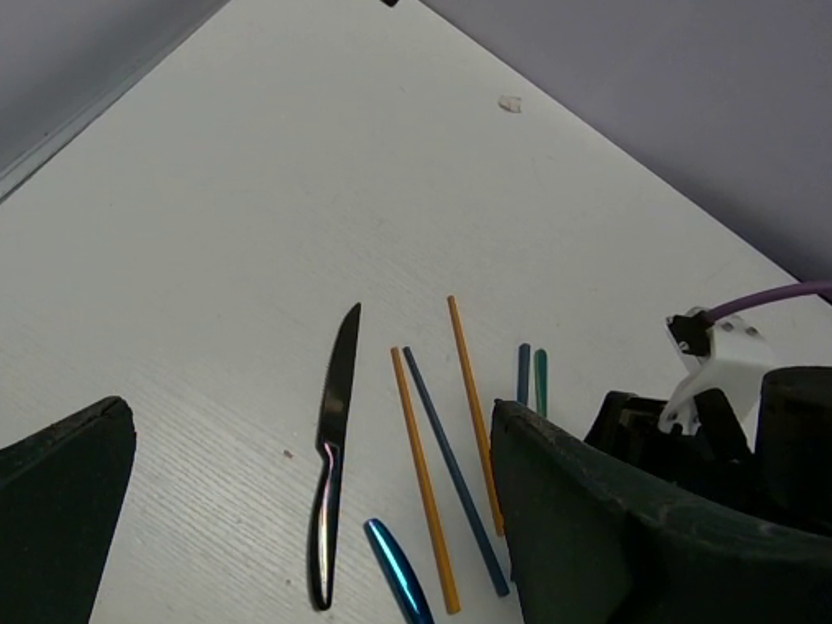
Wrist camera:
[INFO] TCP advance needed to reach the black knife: 12.7 cm
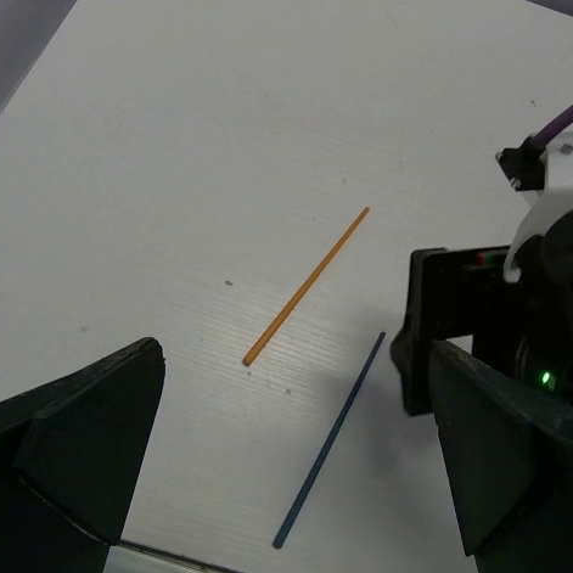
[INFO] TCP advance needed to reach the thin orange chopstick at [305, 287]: 18.9 cm
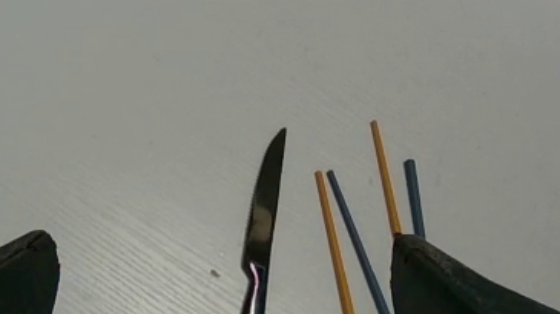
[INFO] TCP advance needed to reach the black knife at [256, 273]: 13.6 cm
